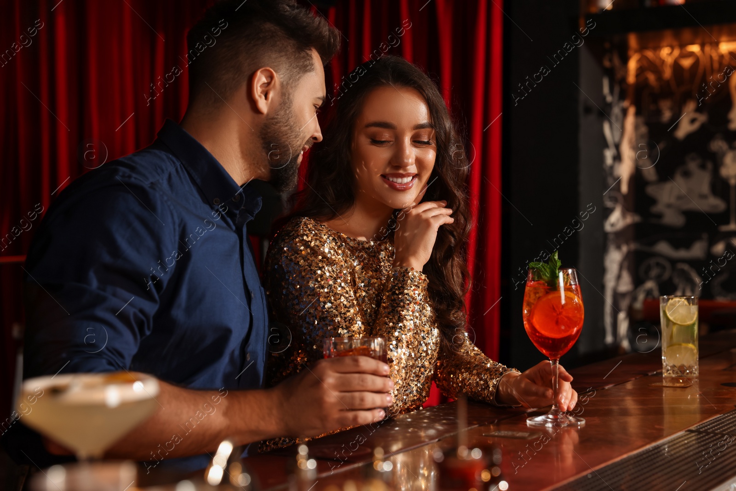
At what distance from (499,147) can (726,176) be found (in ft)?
4.32

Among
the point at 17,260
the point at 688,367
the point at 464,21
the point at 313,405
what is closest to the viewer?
the point at 313,405

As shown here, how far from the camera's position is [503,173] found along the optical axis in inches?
149

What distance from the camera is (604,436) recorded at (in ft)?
3.75

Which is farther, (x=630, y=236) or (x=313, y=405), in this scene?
(x=630, y=236)

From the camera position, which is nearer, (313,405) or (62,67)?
(313,405)

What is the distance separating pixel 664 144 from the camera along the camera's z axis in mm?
3988

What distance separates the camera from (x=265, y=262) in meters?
1.81

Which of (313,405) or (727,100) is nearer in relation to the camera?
(313,405)

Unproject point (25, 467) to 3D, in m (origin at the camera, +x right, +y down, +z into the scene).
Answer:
(-0.63, 0.41, 1.28)

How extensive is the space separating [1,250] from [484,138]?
2.40 metres

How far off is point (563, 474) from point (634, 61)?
3.65m

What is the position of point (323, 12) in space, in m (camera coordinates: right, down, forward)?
(-0.25, -1.31, 3.89)

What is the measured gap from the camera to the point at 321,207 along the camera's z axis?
77.7 inches

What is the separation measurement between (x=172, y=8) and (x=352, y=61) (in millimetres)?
1013

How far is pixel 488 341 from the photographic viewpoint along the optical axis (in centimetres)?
361

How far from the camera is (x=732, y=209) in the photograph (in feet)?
12.6

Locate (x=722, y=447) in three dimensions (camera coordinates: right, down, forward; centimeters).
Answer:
(56, 32, 110)

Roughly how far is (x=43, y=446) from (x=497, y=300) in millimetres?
2733

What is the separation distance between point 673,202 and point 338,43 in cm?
283

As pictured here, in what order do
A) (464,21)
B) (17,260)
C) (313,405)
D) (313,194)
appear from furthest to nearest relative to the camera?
(464,21), (17,260), (313,194), (313,405)

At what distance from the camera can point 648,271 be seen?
4031 mm

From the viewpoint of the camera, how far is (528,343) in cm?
357
